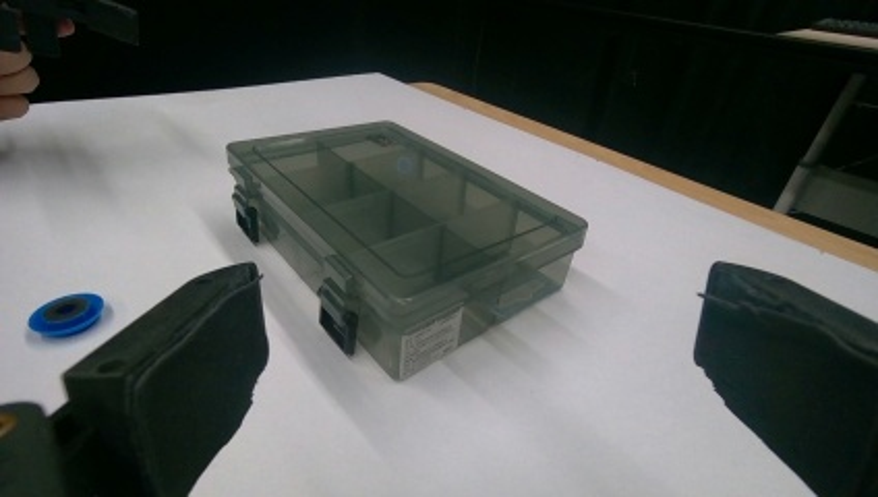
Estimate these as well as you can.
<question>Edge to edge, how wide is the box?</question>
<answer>191 mm</answer>
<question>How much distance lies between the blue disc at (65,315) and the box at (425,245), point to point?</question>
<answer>174 mm</answer>
